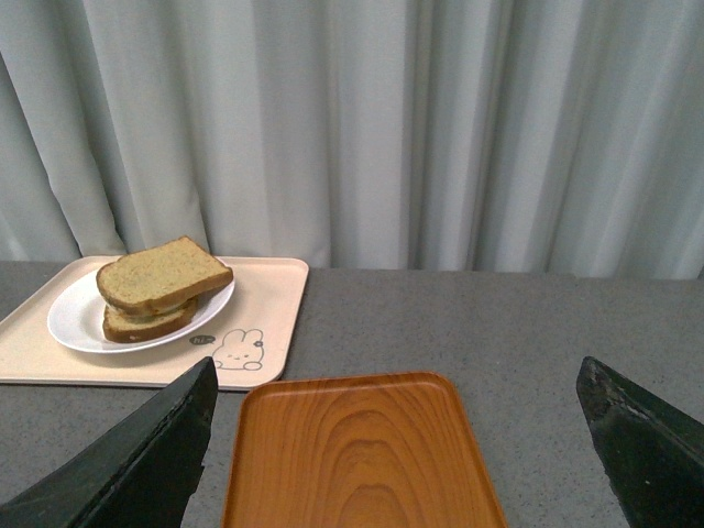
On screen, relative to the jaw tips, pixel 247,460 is lower.
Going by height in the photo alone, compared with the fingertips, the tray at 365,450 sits lower.
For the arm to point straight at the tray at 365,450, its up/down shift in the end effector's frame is 27.5 centimetres down.
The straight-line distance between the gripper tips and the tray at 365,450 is 33.3 centimetres.
